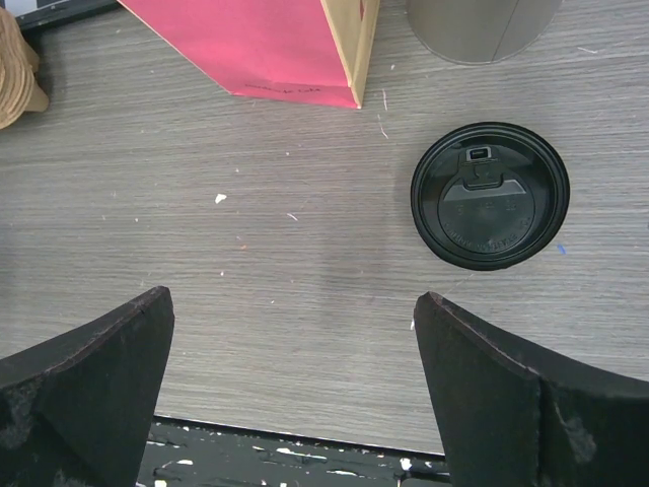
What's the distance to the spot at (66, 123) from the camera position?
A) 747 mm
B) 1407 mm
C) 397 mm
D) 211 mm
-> C) 397 mm
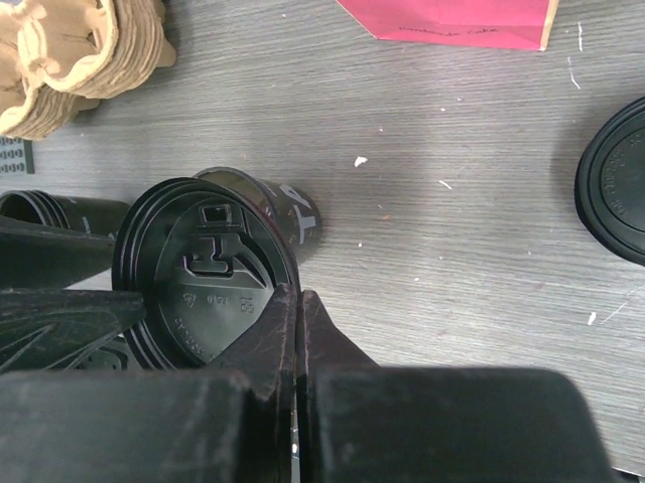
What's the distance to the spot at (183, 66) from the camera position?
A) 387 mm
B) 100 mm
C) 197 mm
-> A) 387 mm
